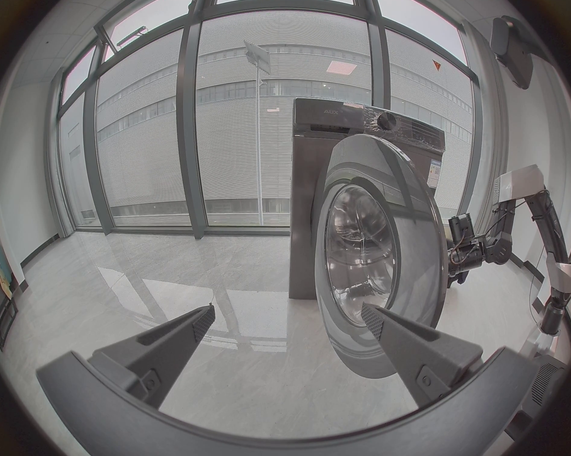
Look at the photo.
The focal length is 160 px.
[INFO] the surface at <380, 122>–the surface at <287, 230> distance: 107.2 centimeters.
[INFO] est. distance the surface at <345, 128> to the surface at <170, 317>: 106.1 centimeters.
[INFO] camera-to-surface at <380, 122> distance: 38.5 centimeters.
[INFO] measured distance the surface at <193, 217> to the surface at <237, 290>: 78.7 centimeters.
